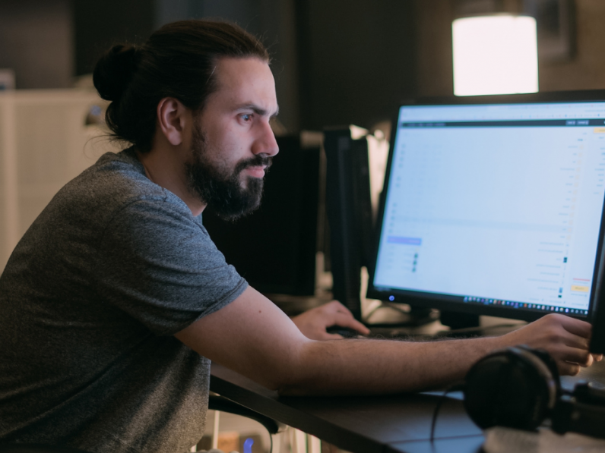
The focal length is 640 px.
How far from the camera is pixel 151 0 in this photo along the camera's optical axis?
4003 millimetres

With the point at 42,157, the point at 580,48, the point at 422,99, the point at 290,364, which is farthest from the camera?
the point at 42,157

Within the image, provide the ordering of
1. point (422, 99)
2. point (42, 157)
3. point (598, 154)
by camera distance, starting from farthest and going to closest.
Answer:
point (42, 157) → point (422, 99) → point (598, 154)

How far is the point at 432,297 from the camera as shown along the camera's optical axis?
3.90 feet

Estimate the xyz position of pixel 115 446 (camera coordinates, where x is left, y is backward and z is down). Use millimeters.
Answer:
(277, -940, 327)

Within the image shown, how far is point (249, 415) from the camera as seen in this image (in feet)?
3.78

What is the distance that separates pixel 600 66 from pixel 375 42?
3.81 feet

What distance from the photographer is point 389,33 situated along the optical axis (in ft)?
11.8

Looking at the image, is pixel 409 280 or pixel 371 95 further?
pixel 371 95

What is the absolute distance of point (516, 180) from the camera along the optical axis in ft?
3.68

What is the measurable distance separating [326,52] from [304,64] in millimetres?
208

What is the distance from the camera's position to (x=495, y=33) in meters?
2.60

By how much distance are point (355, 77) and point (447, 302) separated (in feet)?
8.62

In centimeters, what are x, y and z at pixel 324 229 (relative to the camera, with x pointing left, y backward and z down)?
(-7, -200, 1)

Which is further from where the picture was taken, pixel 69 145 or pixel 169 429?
pixel 69 145

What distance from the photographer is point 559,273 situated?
1056mm

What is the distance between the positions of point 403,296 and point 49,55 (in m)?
4.18

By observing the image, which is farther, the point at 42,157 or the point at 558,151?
the point at 42,157

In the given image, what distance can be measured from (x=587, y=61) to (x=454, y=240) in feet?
8.63

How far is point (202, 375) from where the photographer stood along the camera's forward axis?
104cm

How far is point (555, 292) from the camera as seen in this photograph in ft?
3.47

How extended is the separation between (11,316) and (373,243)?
68 centimetres

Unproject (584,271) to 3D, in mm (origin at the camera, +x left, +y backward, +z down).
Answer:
(-448, -1034, 71)
